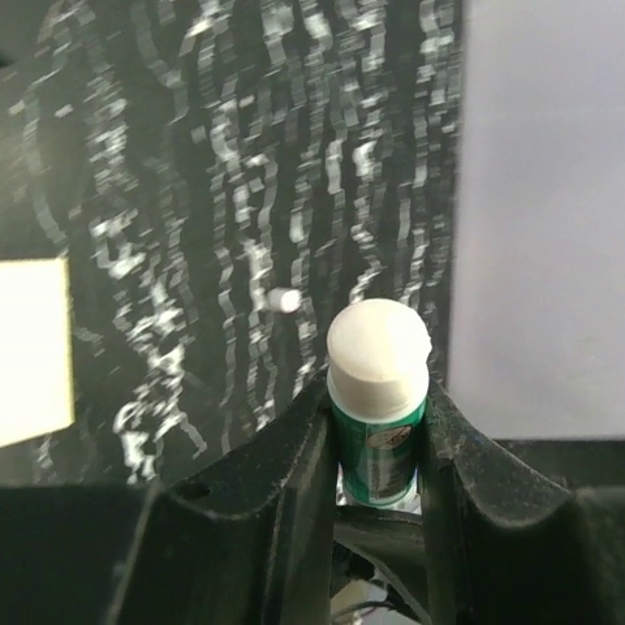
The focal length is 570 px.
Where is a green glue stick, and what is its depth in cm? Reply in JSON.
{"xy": [379, 341], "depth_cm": 9.4}
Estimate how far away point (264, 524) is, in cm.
6.0
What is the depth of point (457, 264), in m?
0.844
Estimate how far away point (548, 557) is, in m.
0.043
